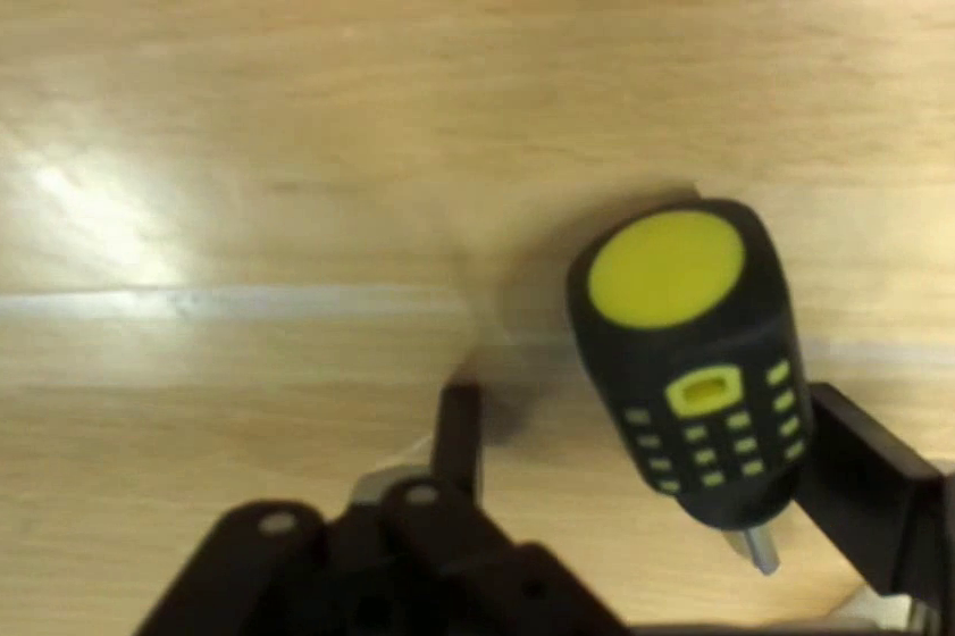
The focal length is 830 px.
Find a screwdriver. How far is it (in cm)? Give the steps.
Position in the image: (692, 363)
Endpoints: (607, 407), (797, 339)
Apparent size = sqrt((797 - 607)^2 + (407 - 339)^2) = 202 px
Real size: about 3.1 cm
Depth = focal length * real size / apparent size = 830 * 3.1 / 202 = 12.7 cm
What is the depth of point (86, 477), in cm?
18.1
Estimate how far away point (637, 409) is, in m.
0.132
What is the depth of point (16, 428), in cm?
17.2
